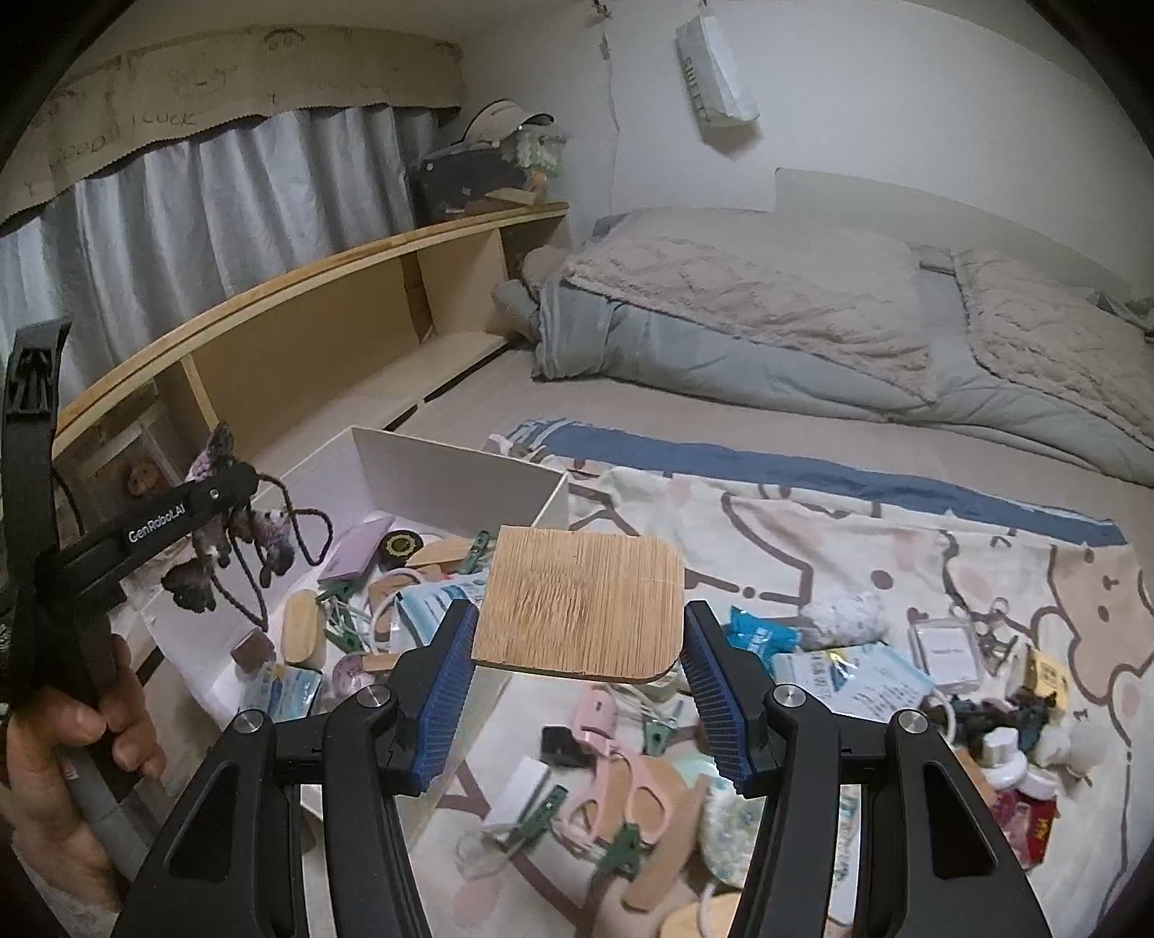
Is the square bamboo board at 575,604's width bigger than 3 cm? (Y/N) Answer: Y
